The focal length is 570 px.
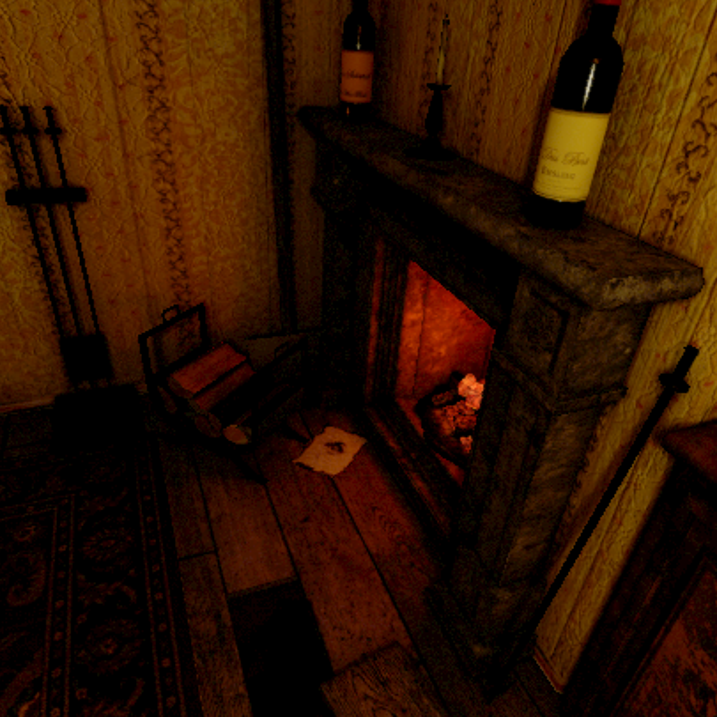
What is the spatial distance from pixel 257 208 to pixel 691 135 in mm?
1767

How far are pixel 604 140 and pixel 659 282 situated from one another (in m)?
0.37

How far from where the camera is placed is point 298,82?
2.24 metres

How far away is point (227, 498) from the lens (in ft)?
6.93

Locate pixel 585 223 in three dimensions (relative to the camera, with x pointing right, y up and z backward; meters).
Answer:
(0.47, 0.27, -1.16)

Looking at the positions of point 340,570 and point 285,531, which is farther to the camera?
point 285,531

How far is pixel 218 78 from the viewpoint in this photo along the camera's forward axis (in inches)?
83.9

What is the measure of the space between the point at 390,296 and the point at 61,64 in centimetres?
136

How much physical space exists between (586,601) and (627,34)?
4.08 ft

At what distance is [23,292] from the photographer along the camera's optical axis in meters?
2.25

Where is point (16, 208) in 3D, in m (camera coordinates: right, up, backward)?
(-1.23, 0.54, -2.10)

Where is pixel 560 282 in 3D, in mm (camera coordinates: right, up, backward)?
(356, 132, -994)

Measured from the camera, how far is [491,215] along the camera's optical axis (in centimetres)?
118

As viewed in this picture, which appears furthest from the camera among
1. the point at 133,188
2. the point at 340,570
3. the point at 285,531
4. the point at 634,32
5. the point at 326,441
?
the point at 326,441

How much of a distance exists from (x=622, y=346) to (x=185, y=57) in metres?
1.80

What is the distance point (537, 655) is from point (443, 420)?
0.95 m

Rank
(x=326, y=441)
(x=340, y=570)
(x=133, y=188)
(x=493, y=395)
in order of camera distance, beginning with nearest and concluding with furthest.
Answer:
(x=493, y=395) → (x=340, y=570) → (x=133, y=188) → (x=326, y=441)

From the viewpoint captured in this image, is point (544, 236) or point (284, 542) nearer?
point (544, 236)

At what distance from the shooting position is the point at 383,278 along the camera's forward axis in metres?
2.24

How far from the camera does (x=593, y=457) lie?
1285 mm

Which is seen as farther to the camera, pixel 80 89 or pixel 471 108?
pixel 80 89

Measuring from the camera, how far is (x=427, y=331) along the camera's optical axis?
2.37 metres

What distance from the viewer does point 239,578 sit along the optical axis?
5.96ft
